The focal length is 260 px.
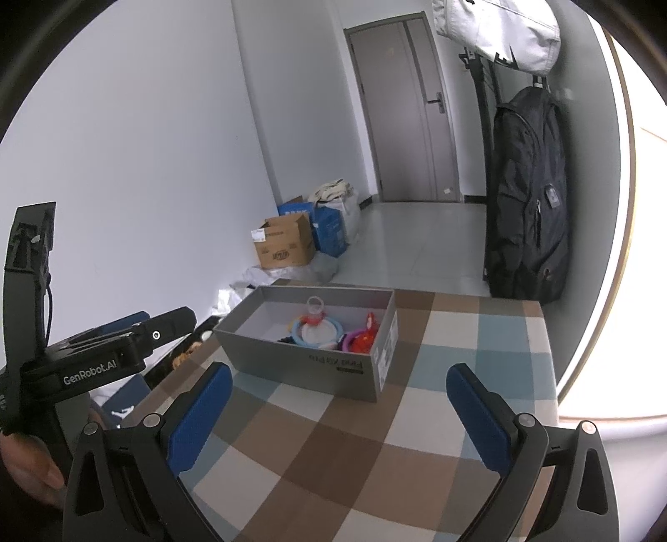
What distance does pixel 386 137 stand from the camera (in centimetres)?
216.7

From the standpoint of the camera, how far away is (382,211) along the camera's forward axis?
7.464 ft

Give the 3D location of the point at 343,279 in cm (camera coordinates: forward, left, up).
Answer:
(132.0, -1.6, 5.1)

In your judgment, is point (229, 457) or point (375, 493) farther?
point (229, 457)

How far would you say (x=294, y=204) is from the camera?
4.492ft

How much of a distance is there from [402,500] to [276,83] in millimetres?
1891

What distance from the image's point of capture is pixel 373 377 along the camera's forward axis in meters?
0.200

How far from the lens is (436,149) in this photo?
2008 millimetres

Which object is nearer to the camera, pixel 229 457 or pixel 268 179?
pixel 229 457

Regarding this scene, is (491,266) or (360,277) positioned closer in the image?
(491,266)

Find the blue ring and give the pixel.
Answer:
[296,329]

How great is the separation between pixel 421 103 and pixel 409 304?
7.728 ft

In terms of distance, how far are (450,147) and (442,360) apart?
2.357 metres

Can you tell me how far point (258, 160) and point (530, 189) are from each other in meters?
1.311

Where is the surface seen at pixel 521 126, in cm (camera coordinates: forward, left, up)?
(27.1, -29.0, 26.1)

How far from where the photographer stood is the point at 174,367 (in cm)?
83.8

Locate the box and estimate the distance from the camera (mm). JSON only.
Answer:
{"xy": [317, 367], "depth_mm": 219}

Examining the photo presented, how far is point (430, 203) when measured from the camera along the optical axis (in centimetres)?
229.4

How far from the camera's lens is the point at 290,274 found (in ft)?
3.916
